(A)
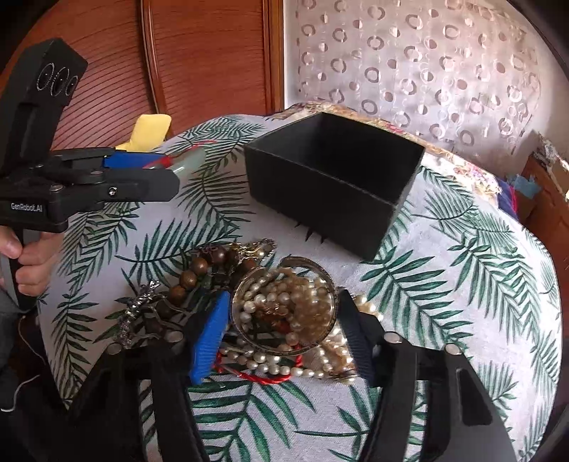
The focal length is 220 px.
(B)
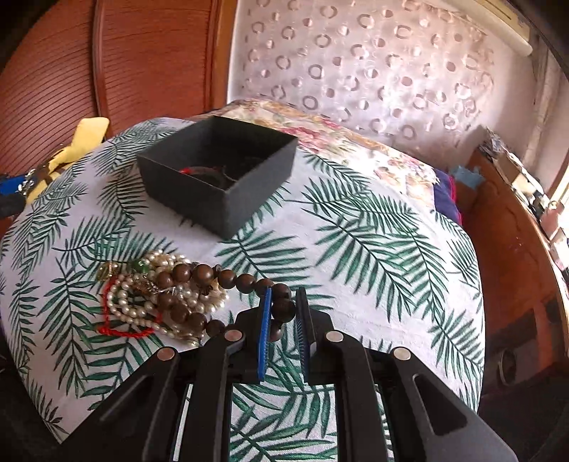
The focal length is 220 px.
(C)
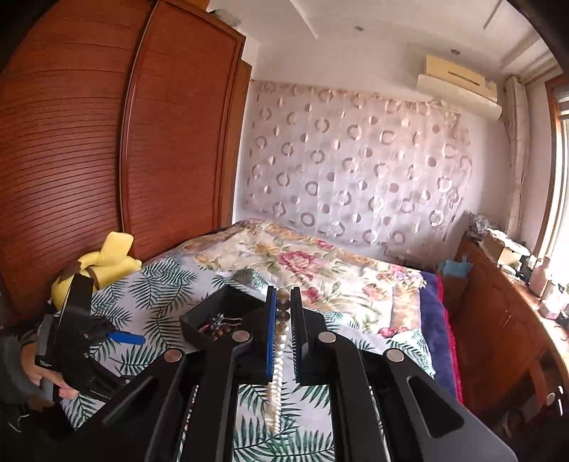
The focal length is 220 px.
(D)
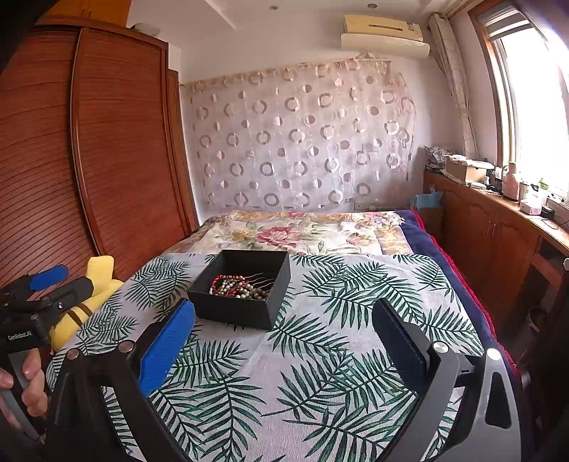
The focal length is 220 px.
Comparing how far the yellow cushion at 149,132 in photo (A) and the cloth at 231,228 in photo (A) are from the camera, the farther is the yellow cushion.
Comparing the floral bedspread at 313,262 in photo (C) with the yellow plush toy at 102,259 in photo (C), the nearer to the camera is the yellow plush toy.
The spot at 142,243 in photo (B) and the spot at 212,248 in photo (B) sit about 73 mm from each other.
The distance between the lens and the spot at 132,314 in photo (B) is 132 mm.
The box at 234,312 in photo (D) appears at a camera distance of 290 mm.
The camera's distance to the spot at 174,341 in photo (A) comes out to 69 mm.
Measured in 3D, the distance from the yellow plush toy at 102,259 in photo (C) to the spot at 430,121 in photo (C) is 2472 mm.
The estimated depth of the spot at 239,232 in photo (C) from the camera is 1439 mm.
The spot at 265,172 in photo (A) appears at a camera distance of 171 mm.
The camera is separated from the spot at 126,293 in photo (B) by 142 mm.
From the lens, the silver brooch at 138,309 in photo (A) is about 131 mm away.
